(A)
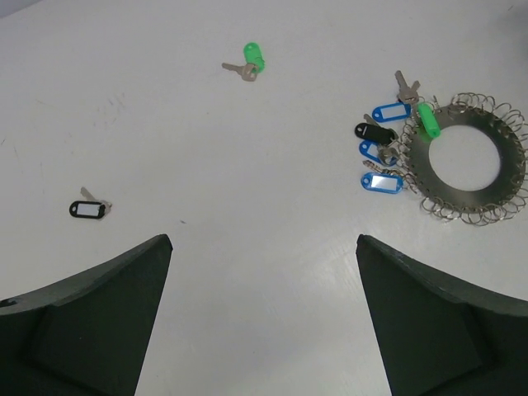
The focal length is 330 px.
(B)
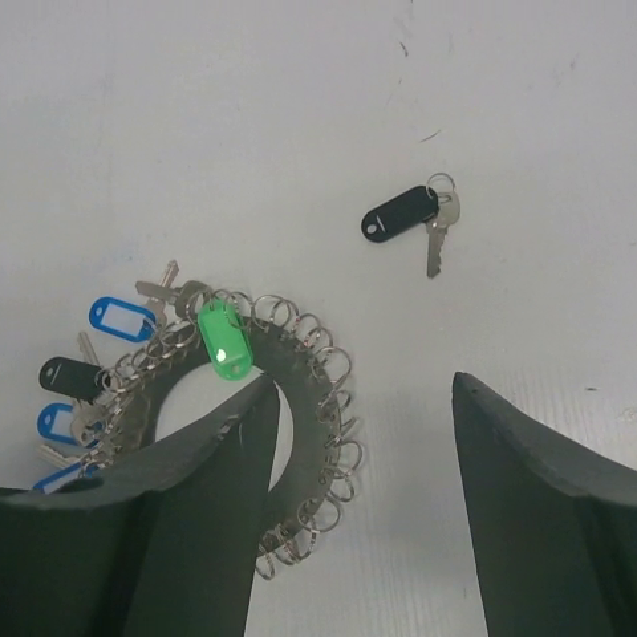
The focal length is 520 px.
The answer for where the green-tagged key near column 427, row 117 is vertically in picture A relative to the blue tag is up.
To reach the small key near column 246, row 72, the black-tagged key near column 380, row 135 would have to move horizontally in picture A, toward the left.
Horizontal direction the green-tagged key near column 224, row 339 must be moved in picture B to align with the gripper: right.
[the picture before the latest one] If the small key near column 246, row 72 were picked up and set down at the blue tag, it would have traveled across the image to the right.
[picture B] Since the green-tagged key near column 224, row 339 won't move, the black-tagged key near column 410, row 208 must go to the left in the image to meet it.
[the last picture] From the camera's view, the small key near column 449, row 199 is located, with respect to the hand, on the right.
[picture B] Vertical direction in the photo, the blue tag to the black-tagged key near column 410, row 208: up.
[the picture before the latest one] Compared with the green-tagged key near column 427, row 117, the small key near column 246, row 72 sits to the left in the photo.
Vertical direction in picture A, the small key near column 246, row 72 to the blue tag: down.
